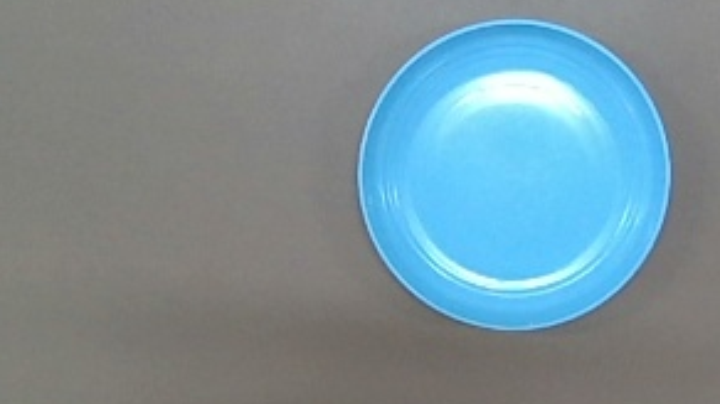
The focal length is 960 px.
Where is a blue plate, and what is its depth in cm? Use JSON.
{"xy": [511, 171], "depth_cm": 62.1}
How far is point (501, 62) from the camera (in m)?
0.610
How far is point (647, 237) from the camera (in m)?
0.609
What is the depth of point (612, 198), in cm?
62.0
